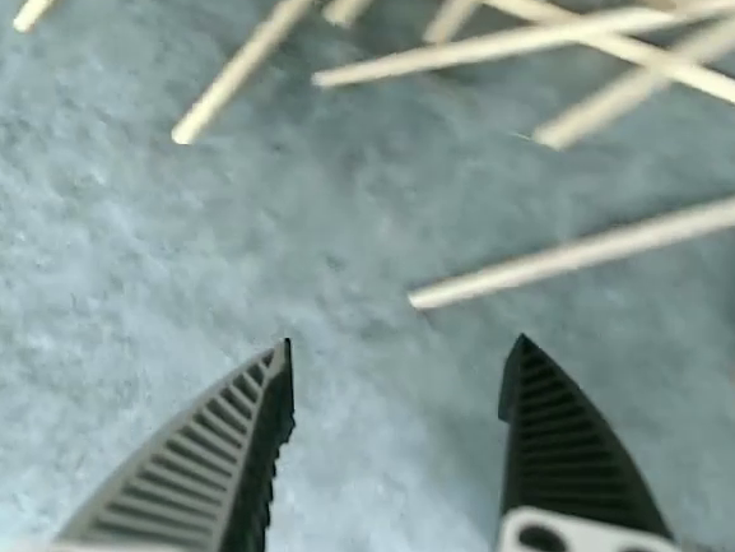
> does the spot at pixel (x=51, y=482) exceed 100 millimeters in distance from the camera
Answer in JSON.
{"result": true}
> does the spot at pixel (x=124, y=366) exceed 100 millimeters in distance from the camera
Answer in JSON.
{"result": true}
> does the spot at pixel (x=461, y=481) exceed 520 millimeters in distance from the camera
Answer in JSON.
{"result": false}
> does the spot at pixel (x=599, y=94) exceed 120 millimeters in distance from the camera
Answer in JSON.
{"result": true}
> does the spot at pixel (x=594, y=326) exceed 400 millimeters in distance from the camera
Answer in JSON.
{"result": false}
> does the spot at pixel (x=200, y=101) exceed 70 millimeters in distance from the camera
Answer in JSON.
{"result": true}
